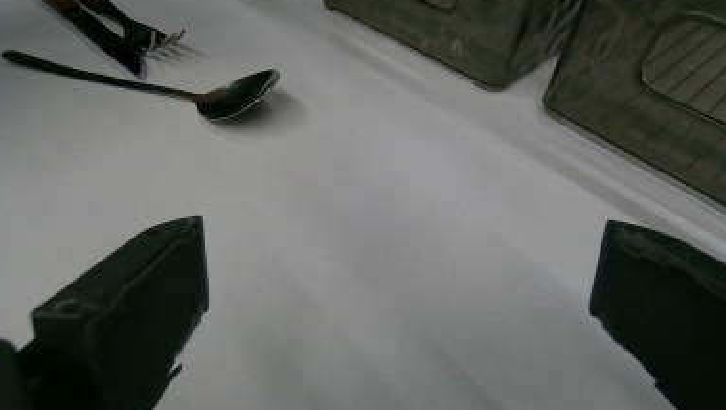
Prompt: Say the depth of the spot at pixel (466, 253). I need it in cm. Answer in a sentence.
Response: The distance between the lens and the spot at pixel (466, 253) is 15.6 cm.

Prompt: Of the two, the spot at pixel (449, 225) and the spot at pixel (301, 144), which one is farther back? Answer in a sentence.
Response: For the spot at pixel (449, 225) versus the spot at pixel (301, 144), the deeper object is the spot at pixel (301, 144).

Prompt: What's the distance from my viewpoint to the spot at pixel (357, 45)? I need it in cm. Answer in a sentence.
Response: The range from the camera to the spot at pixel (357, 45) is 25.5 cm.

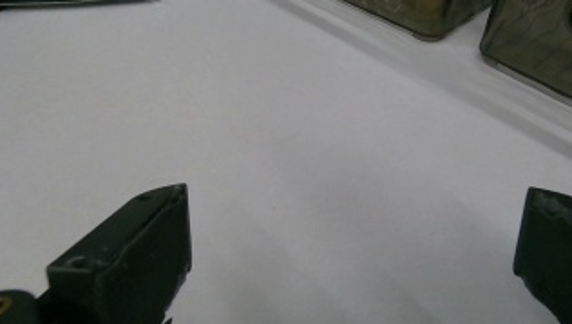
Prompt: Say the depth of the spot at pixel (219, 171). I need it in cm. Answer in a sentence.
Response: The distance between the lens and the spot at pixel (219, 171) is 16.9 cm.

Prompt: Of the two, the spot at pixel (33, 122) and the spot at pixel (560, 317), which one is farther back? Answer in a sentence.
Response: For the spot at pixel (33, 122) versus the spot at pixel (560, 317), the deeper object is the spot at pixel (33, 122).

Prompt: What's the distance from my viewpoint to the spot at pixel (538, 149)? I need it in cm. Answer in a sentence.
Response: The range from the camera to the spot at pixel (538, 149) is 15.7 cm.

